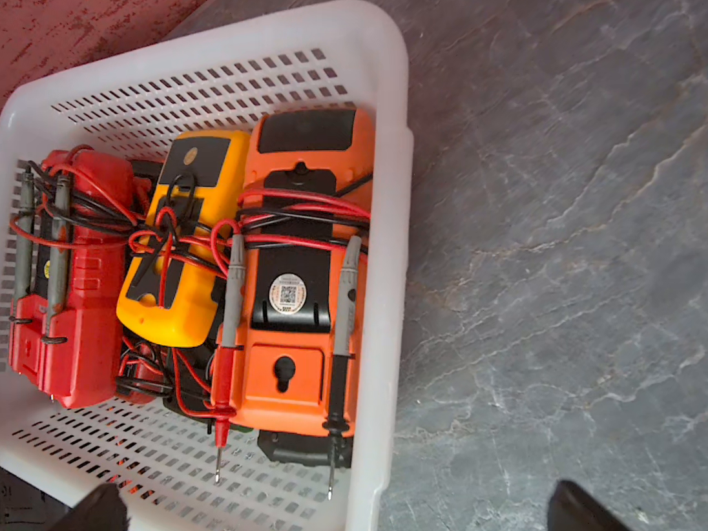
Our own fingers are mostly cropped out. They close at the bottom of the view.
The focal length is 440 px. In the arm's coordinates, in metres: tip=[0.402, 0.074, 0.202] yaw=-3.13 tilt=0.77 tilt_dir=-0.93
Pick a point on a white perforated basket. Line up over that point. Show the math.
White perforated basket: at (200, 37)
Spot straight below the gripper: (492, 397)
Error right in the image ≈ -0.128 m
Error up in the image ≈ 0.189 m
Image right, in the arm's axes = (cos(yaw), sin(yaw)) = (cos(-3.13), sin(-3.13)) = (-1.000, -0.012)
Image up, in the arm's axes = (-sin(yaw), cos(yaw)) = (0.012, -1.000)
Move = error right × image right + error up × image up = -0.128 × (-1.000, -0.012) + 0.189 × (0.012, -1.000) = (0.130, -0.187) m
New position = tip + move = (0.402, 0.074) + (0.130, -0.187) = (0.532, -0.113) m
Distance to move = √(0.130² + (-0.187)²) = 0.228 m
Lined up already (within 0.02 m)? 0.228 ≥ 0.02, so no
